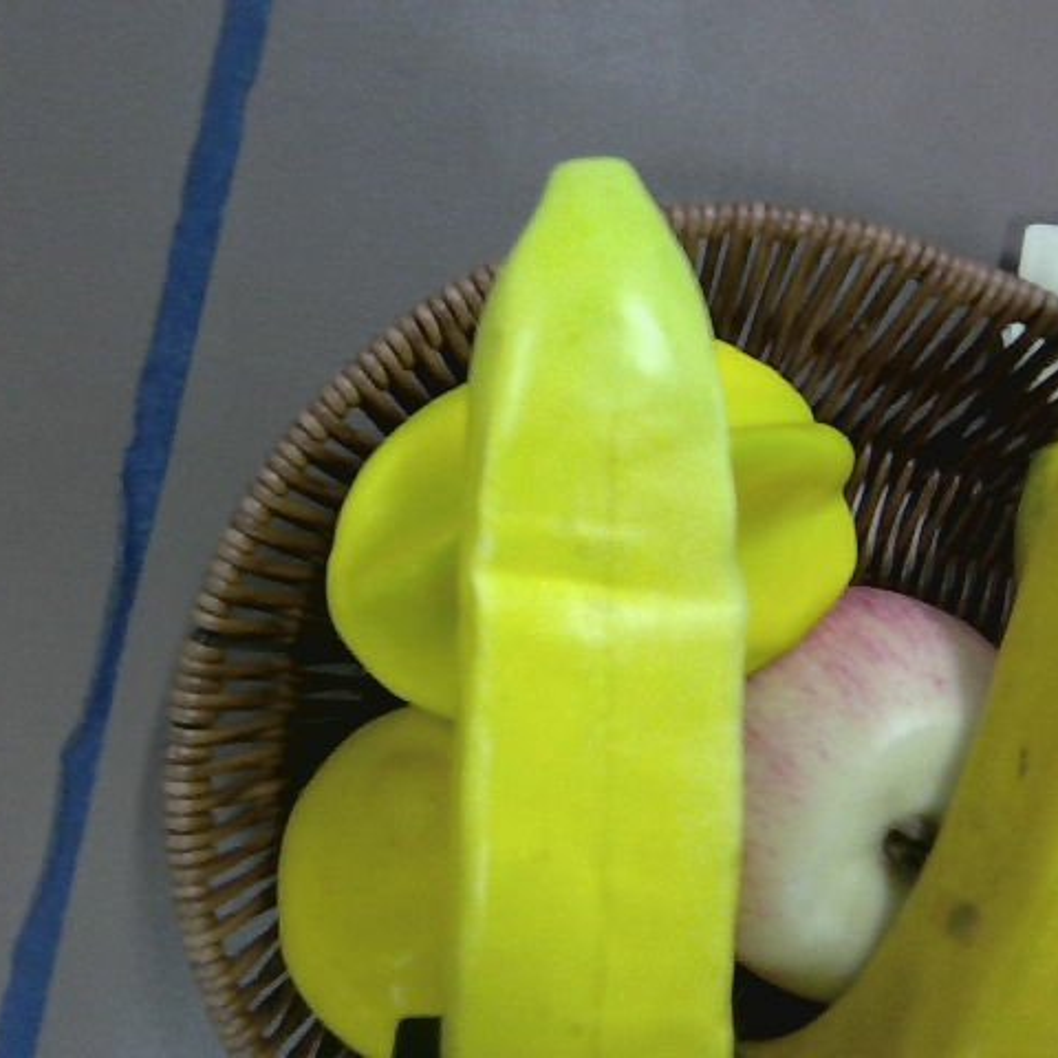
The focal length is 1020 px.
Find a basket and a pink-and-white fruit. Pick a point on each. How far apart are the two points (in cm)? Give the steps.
Basket: at (893, 331), depth ≈ 21.4 cm
Pink-and-white fruit: at (858, 721), depth ≈ 17.7 cm
Offset across the image ≈ 7.8 cm
Depth offset = 21.4 - 17.7 = 3.7 cm
Distance = √(offset across the image² + depth offset²) = √(7.8² + 3.7²) = 8.6 cm
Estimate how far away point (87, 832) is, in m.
0.236
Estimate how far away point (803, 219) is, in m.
0.199
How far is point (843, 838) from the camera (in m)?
0.175
